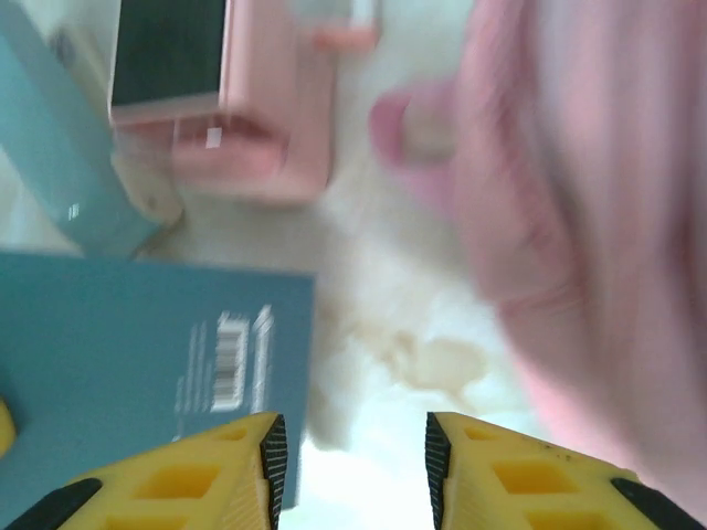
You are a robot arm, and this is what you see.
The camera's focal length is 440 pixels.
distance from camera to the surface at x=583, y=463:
6.7 centimeters.
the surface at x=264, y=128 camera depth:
14.5 centimeters.
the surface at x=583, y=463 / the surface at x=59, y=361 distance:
13.5 centimeters.
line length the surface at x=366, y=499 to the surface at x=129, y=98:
18.0 centimeters.
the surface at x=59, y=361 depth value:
12.5 centimeters.
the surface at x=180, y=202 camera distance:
22.6 centimeters.
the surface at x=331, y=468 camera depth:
19.3 centimeters.
